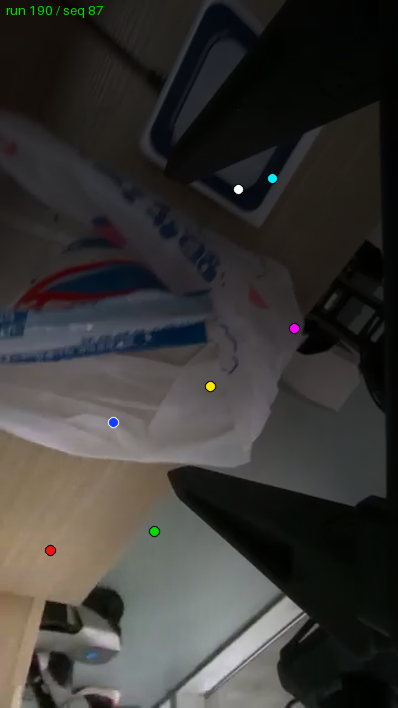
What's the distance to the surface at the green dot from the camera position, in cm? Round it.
153 cm

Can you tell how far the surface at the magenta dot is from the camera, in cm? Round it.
28 cm

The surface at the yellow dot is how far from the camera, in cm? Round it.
32 cm

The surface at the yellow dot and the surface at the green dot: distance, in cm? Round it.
142 cm

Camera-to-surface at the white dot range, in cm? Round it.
24 cm

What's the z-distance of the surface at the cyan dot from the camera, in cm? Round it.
24 cm

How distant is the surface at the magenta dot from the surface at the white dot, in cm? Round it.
11 cm

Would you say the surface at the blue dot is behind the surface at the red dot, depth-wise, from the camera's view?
No

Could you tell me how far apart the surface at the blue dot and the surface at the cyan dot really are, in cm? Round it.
24 cm

